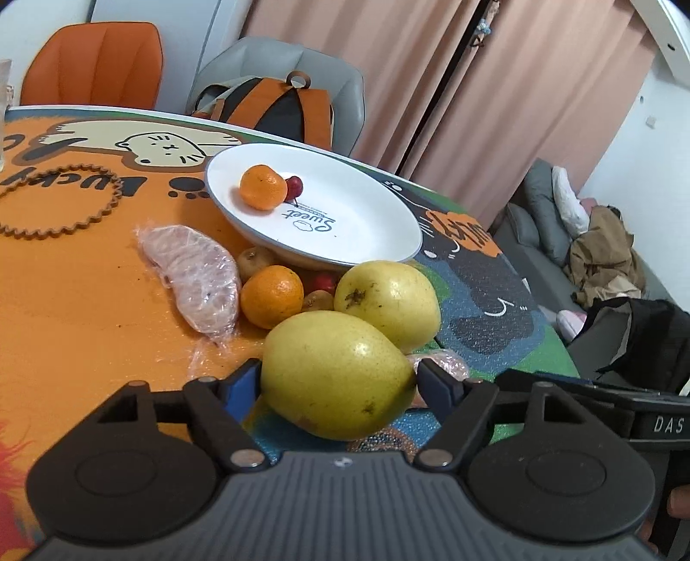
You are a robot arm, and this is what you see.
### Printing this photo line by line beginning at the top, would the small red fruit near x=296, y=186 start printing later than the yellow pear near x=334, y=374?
No

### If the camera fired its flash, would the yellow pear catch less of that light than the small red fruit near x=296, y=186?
No

